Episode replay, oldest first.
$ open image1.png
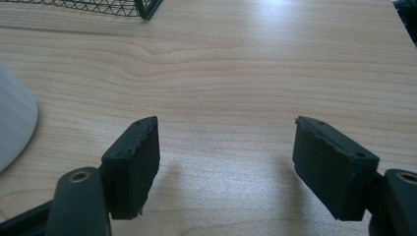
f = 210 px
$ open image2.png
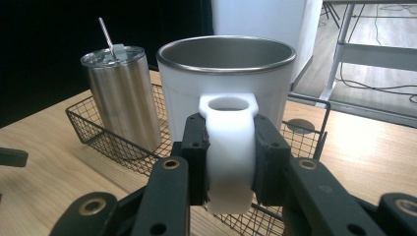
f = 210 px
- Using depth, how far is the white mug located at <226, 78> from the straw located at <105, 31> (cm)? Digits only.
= 28.0
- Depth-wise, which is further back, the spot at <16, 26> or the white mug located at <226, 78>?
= spot at <16, 26>
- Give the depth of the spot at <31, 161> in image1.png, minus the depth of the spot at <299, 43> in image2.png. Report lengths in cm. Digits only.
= -141.7
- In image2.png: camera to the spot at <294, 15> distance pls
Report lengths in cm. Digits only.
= 141.1
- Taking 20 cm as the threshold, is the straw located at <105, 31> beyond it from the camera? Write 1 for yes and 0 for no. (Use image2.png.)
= 1
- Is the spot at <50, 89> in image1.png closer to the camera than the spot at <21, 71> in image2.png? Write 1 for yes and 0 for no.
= 1
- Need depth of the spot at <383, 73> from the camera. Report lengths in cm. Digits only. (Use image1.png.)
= 14.1
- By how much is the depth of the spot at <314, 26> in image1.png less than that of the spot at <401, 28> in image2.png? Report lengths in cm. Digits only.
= 276.8
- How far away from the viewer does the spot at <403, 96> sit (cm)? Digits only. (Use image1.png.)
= 13.1
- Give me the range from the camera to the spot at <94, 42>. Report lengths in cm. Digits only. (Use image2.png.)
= 102.2
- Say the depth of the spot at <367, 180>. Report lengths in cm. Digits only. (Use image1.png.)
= 6.3
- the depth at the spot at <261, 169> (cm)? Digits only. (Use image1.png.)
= 11.1
